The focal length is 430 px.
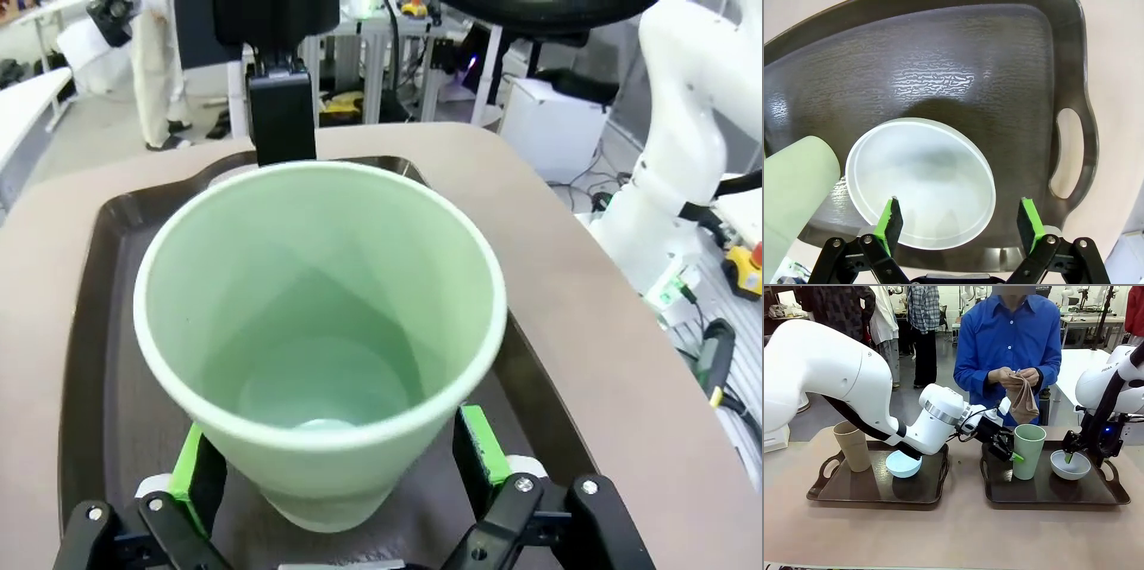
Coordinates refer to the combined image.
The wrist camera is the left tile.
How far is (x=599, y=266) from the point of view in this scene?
36.0 centimetres

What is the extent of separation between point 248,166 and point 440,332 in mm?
306

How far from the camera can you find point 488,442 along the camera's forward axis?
0.370ft

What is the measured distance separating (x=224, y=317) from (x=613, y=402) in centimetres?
26.8

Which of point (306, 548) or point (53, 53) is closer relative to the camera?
point (306, 548)

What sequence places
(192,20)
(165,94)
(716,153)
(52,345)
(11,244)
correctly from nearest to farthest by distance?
1. (192,20)
2. (52,345)
3. (11,244)
4. (716,153)
5. (165,94)

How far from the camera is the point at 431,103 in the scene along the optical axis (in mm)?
1871

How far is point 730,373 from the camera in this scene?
1.521 ft

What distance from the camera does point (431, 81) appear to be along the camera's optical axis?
1.769m

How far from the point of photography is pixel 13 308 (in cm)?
27.2

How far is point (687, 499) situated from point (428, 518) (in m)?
0.189

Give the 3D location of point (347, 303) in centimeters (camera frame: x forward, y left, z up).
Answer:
(13.9, 0.8, -0.3)

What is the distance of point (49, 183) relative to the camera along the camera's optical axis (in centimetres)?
38.6

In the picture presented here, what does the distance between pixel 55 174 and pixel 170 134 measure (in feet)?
2.372

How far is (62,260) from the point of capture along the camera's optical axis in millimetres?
312

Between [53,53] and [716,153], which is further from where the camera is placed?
[53,53]

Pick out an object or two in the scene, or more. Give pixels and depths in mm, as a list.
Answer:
- cup (315,356): 154 mm

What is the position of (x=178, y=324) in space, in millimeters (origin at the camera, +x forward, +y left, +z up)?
(101, 49, -8)
